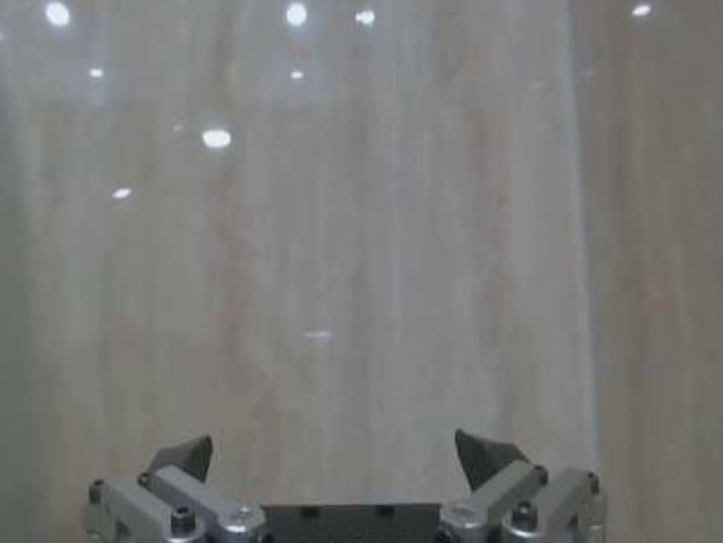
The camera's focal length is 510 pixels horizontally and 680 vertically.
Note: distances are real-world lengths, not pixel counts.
Please determine how far apart point (x=275, y=240) and point (x=551, y=408) are. Answer in a sentence.
Answer:
Point (x=551, y=408) lies at a distance from point (x=275, y=240) of about 12.7 in.
Quick one: depth of point (x=102, y=324)? Answer in a sentence.
Answer:
Point (x=102, y=324) has a depth from the camera of 19.1 in.
How far into the scene is point (x=275, y=240), counting from the camera? Answer in a sentence.
Answer:
From the lens, point (x=275, y=240) is about 20.3 in away.
What distance separates point (x=399, y=137) from the camera? Answer in a sentence.
Answer:
By my estimate, point (x=399, y=137) is 21.6 in from the camera.
Tell me the distance between the camera and point (x=115, y=410). Answer in a sentence.
Answer:
The camera sees point (x=115, y=410) at a depth of 19.0 in.
Checking: how far is point (x=102, y=324) from point (x=243, y=120)? Answer in a sentence.
Answer:
The estimated distance from point (x=243, y=120) to point (x=102, y=324) is 8.3 in.
